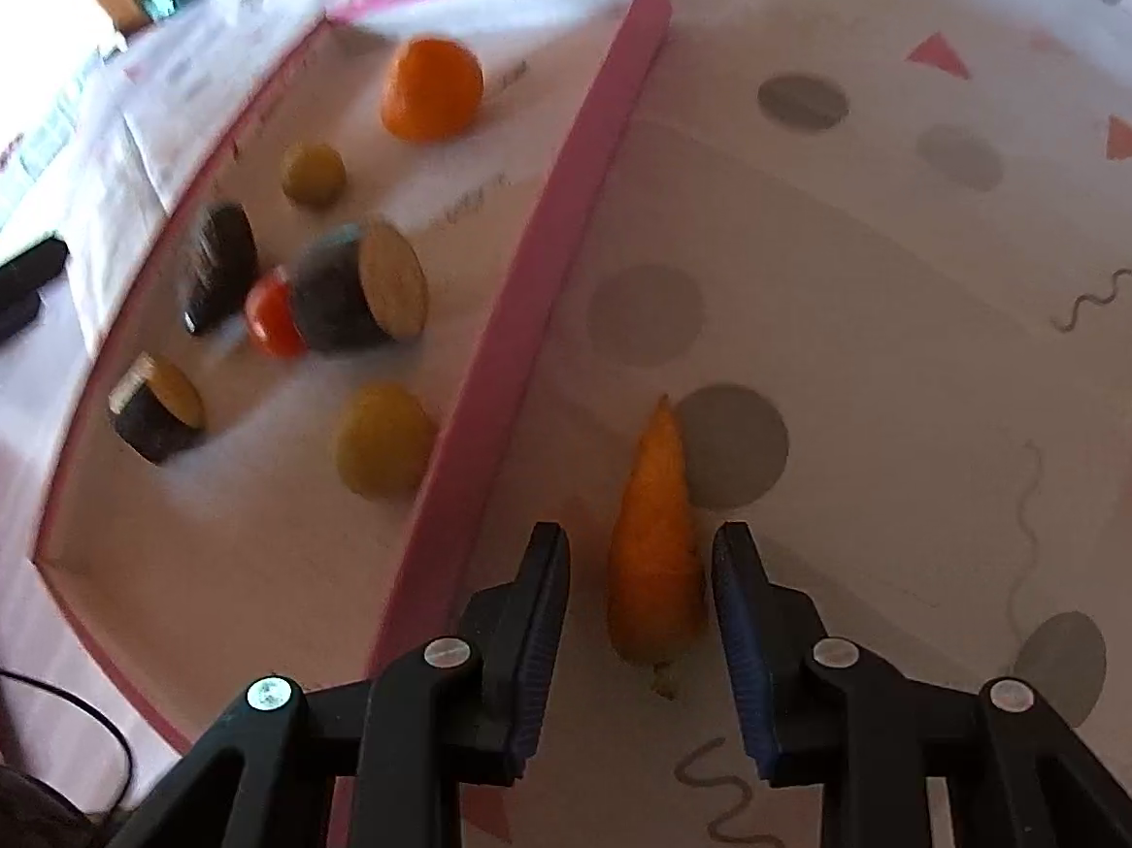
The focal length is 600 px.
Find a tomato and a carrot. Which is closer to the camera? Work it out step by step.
Tomato: at (272, 327), depth ≈ 15.3 cm
Carrot: at (654, 563), depth ≈ 11.6 cm
Compare the depths: 11.6 < 15.3
Closer to the camera: carrot
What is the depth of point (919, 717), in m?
0.064
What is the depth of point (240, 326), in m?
0.186
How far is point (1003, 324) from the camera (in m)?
0.139
